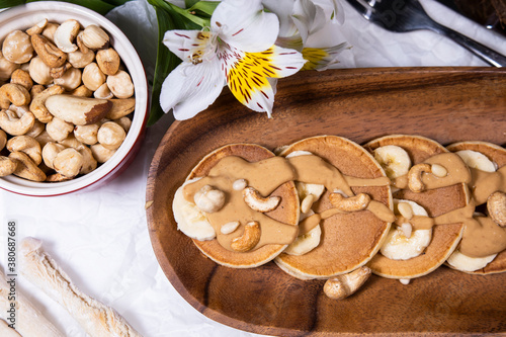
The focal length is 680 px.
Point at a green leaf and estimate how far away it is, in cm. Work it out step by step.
Position in the image: (161, 63)
Edge pixels: (152, 124), (165, 10)
Size in pixels = √((165 - 152)² + (124 - 10)²) = 115 px
Real size ≈ 7.4 cm
Depth = focal length · real size / size in pixels = 680 · 7.4 / 115 = 43.8 cm
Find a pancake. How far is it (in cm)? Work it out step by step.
Position in the image: (341, 228)
Edge pixels: (332, 275), (352, 142)
Size in pixels = √((352 - 332)² + (275 - 142)²) = 134 px
Real size ≈ 8.9 cm
Depth = focal length · real size / size in pixels = 680 · 8.9 / 134 = 45.2 cm
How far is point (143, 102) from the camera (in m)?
0.432
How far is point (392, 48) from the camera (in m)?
0.519
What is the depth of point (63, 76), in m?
0.440
